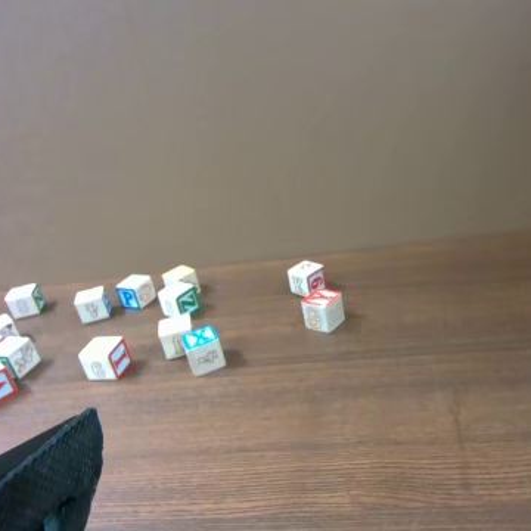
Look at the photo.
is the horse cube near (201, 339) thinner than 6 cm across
Yep.
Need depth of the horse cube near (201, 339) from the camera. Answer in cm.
42.6 cm.
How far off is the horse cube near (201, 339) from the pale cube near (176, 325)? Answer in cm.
4.9 cm.
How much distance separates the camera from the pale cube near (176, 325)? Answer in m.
0.461 m.
